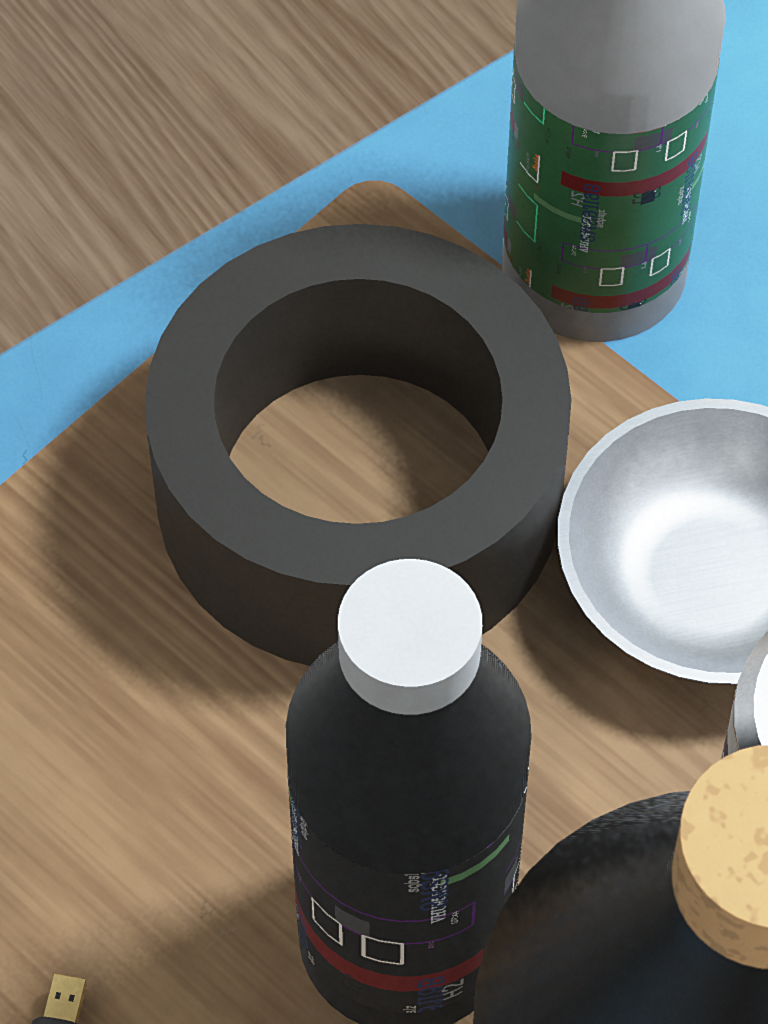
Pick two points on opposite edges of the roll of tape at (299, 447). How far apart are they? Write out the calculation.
Actual span ≈ 11.0 cm
Edges: (151, 467), (569, 413)
Apparent span = √((569 - 151)² + (467 - 413)²) = 421 px
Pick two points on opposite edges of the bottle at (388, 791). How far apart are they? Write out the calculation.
Actual span ≈ 5.3 cm
Edges: (289, 791), (526, 791)
Apparent span = 526 - 289 = 237 px
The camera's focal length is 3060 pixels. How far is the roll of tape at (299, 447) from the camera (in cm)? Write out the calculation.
Distance = focal length × actual span / apparent span = 3060 × 11.0 / 421 = 80.0 cm
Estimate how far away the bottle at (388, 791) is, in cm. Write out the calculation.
Distance = focal length × actual span / apparent span = 3060 × 5.3 / 237 = 68.4 cm
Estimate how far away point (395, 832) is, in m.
0.664
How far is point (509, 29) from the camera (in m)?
2.117
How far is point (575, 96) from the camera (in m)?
0.778
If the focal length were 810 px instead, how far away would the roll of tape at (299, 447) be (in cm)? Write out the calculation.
Distance = focal length × actual span / apparent span = 810 × 11.0 / 421 = 21.2 cm
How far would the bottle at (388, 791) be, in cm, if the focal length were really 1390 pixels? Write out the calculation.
Distance = focal length × actual span / apparent span = 1390 × 5.3 / 237 = 31.1 cm
